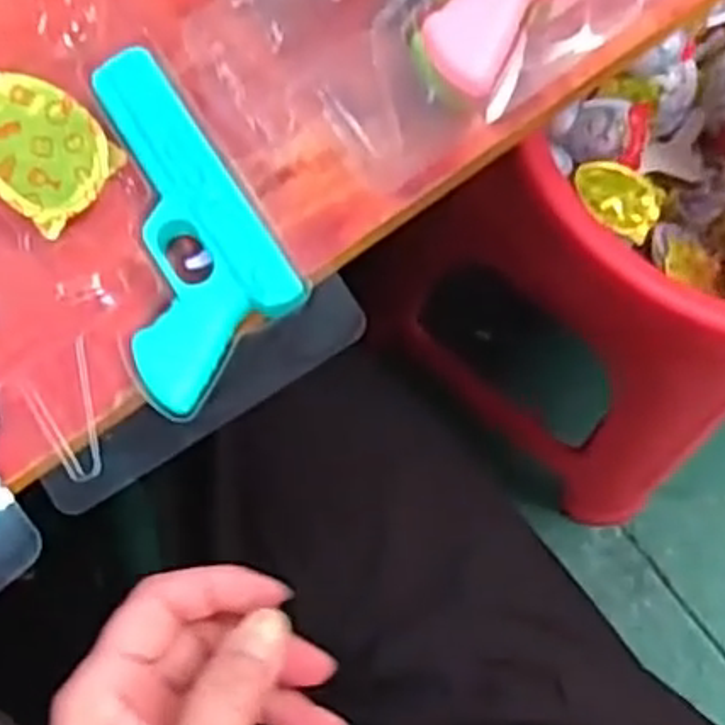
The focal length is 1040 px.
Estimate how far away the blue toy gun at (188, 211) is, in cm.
35.0
